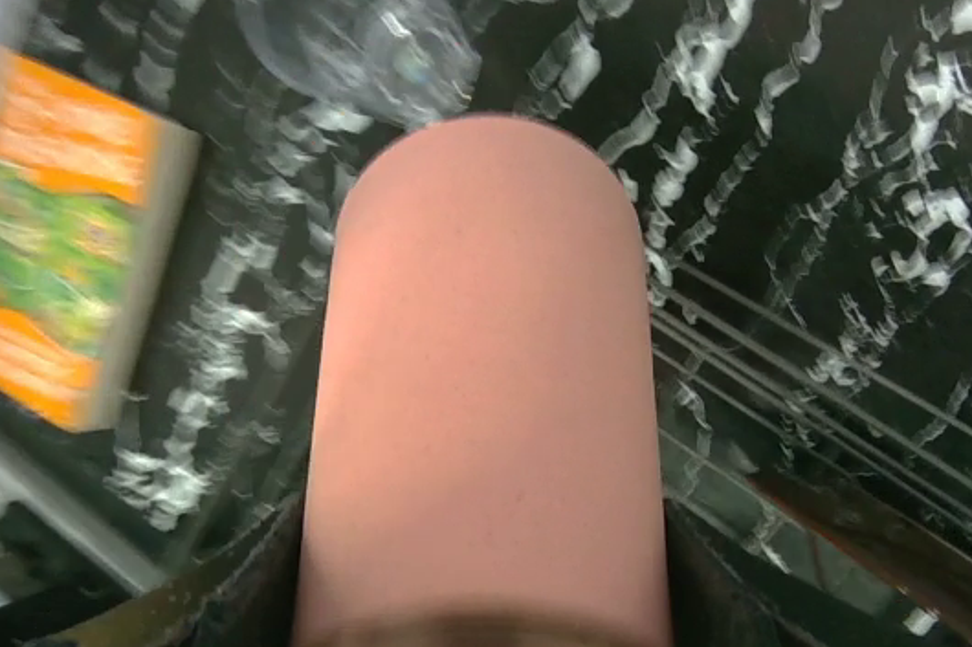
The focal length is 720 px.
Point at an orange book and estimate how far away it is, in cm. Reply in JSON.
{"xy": [41, 307], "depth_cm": 44.6}
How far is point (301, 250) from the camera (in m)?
0.42
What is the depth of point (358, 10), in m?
0.38
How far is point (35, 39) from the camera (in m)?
0.46
